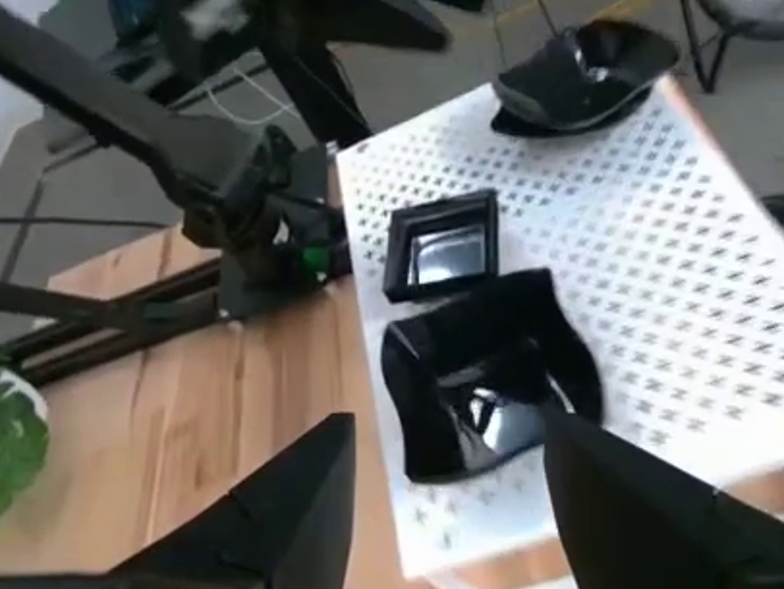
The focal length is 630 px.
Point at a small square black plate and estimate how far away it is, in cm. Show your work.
Position in the image: (441, 230)
Edge pixels: (386, 260), (497, 235)
Span in pixels = sqrt((497 - 386)^2 + (260 - 235)^2) = 114 px
Real span: about 6.4 cm
Depth = focal length * real span / span in pixels = 630 * 6.4 / 114 = 35.4 cm
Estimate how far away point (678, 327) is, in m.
0.294
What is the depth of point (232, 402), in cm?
57.2
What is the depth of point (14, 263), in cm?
271.9
